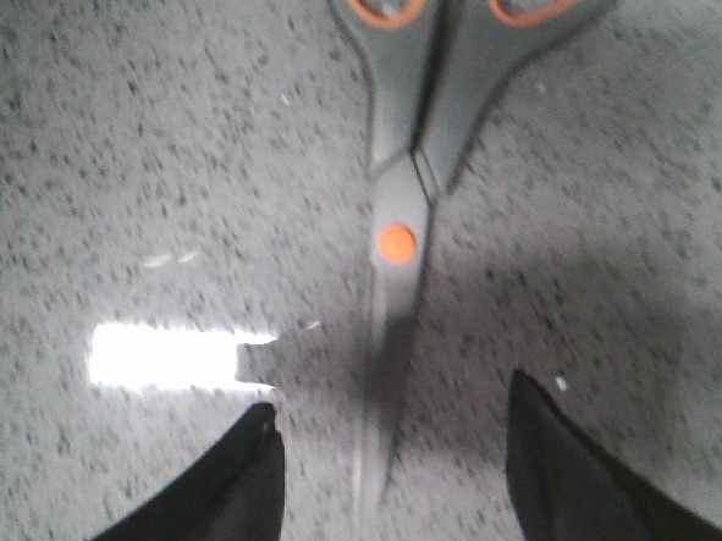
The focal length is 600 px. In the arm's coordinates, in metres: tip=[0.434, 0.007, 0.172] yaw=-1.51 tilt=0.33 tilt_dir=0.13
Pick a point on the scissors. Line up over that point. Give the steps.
Scissors: pixel (437, 55)
Where the gripper would land: (405, 387)
Error right in the image ~ 0.011 m
Error up in the image ~ 0.091 m
Image right, in the arm's axes = (cos(yaw), sin(yaw)) = (cos(-1.51), sin(-1.51)) = (0.061, -0.998)
Image up, in the arm's axes = (-sin(yaw), cos(yaw)) = (0.998, 0.061)
Move = error right * image right + error up * image up = 0.011 * (0.061, -0.998) + 0.091 * (0.998, 0.061) = (0.091, -0.005) m
Goal = tip + move = (0.434, 0.007) + (0.091, -0.005) = (0.525, 0.002) m
Distance to move = sqrt(0.091**2 + (-0.005)**2) = 0.091 m
Lined up already (within 0.02 m)? 0.091 >= 0.02, so no
